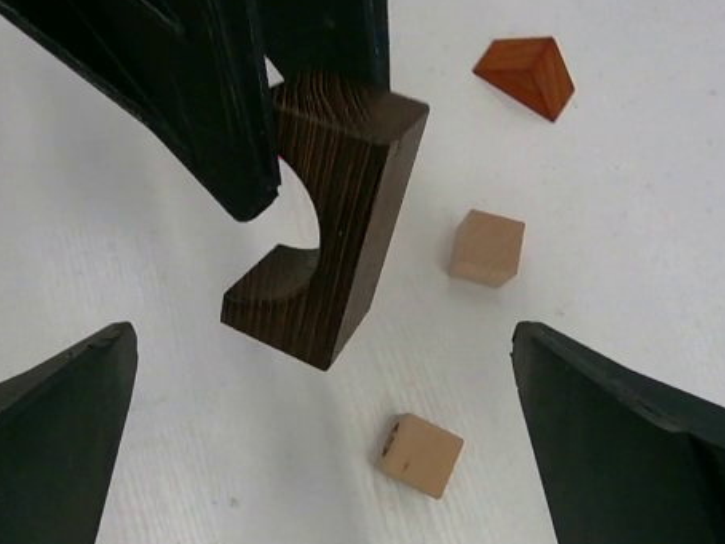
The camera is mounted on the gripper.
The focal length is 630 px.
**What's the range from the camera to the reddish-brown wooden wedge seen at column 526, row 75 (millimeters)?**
It's about 362 millimeters away.

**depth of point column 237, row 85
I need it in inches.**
That's 4.4 inches.

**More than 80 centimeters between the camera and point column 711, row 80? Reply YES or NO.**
NO

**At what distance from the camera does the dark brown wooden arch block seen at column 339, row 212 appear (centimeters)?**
It's roughly 12.5 centimeters from the lens.

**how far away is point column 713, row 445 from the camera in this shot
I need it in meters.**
That's 0.077 meters.

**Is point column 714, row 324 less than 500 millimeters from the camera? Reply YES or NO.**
YES

